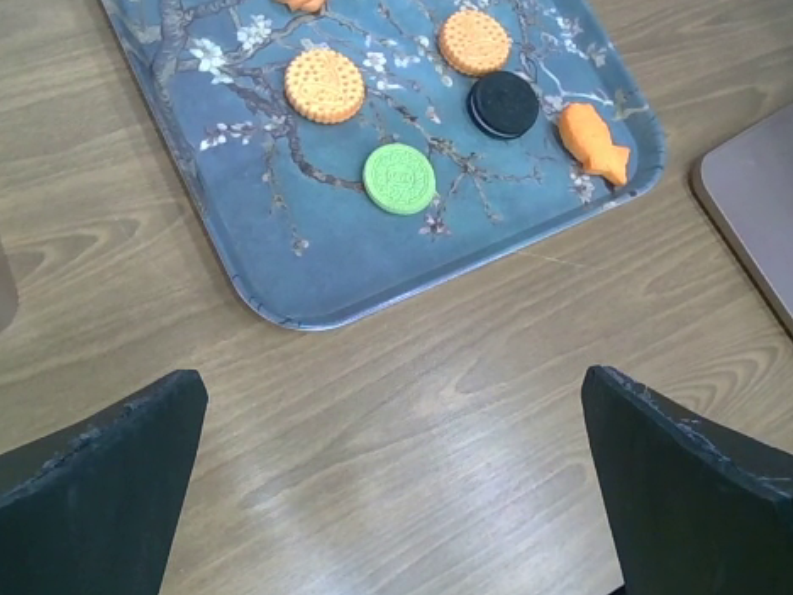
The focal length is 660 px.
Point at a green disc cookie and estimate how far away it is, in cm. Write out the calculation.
Position in the image: (399, 175)
Endpoints: (363, 179), (434, 179)
Apparent span = 434 - 363 = 71 px
Physical span ≈ 4.4 cm
Distance from the camera = focal length · physical span / apparent span = 660 · 4.4 / 71 = 40.9 cm
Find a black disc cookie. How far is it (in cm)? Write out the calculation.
Position in the image: (504, 105)
Endpoints: (478, 80), (527, 129)
Apparent span = √((527 - 478)² + (129 - 80)²) = 69 px
Physical span ≈ 4.5 cm
Distance from the camera = focal length · physical span / apparent span = 660 · 4.5 / 69 = 43.0 cm
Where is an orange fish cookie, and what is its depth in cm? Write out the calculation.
Position in the image: (583, 131)
Endpoints: (564, 109), (624, 182)
Apparent span = √((624 - 564)² + (182 - 109)²) = 94 px
Physical span ≈ 6.3 cm
Distance from the camera = focal length · physical span / apparent span = 660 · 6.3 / 94 = 44.2 cm
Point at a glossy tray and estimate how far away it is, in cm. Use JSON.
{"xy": [312, 255], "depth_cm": 38.2}
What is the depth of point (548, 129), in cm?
44.6
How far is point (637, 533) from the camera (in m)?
0.12
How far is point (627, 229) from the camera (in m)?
0.45
